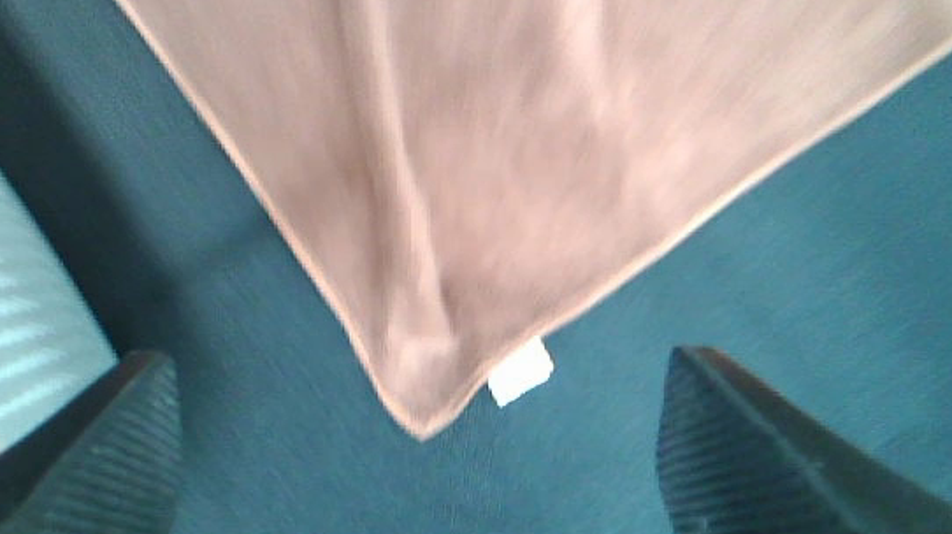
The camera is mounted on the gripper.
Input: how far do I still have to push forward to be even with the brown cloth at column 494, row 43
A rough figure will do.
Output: Close to 30 centimetres.
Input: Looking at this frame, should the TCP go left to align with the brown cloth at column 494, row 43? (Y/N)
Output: N
